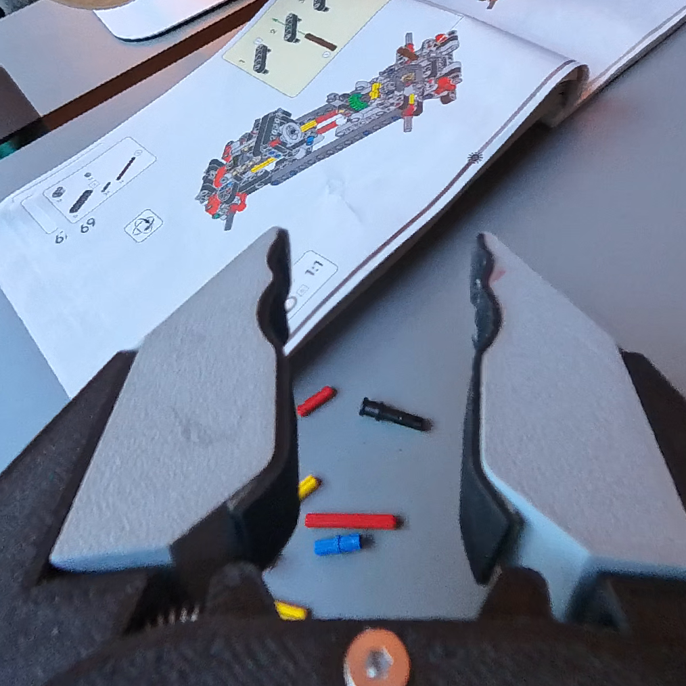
Checking: how far is the surface at (20, 351) from the surface at (141, 295)? Answer in m.
=> approx. 0.059 m
Relative to the camera, is the surface at (540, 343) nearer than the surface at (141, 295)? Reply YES or NO.
=> YES
How far does the camera sit from the surface at (495, 348)? Answer in m.
=> approx. 0.093 m
please estimate depth for the surface at (447, 321)
Answer in m.
=> approx. 0.222 m
Which lies at the greater depth: the surface at (95, 415) or the surface at (20, 351)?
=> the surface at (20, 351)
is the surface at (13, 307) further away than 0.19 m from cam
Reply YES or NO.
=> YES
how far away is the surface at (495, 348) from the surface at (95, 415)
Answer in m.
=> approx. 0.064 m
